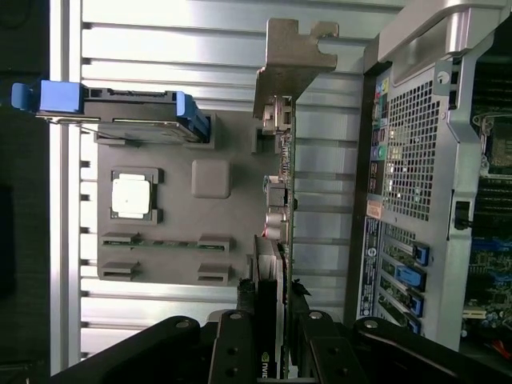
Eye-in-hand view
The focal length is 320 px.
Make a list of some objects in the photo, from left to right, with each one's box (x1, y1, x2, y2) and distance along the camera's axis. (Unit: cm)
1. grey component tray: [98, 112, 278, 286]; 35.2 cm
2. silver computer case: [364, 0, 510, 350]; 25.9 cm

